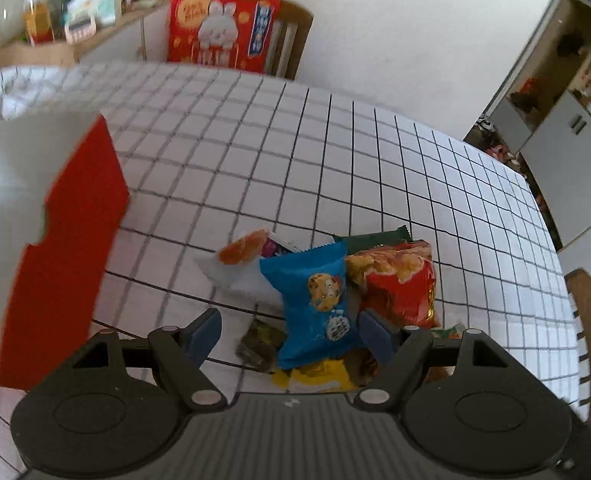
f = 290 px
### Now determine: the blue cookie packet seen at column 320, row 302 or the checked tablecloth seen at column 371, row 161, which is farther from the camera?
checked tablecloth

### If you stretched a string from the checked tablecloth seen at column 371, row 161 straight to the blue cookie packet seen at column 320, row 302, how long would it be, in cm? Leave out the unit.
24.2

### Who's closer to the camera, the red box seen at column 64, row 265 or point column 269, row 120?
red box seen at column 64, row 265

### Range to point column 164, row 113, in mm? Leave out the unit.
331

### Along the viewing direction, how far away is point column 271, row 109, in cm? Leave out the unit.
37.0

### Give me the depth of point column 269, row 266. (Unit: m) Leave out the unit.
0.184

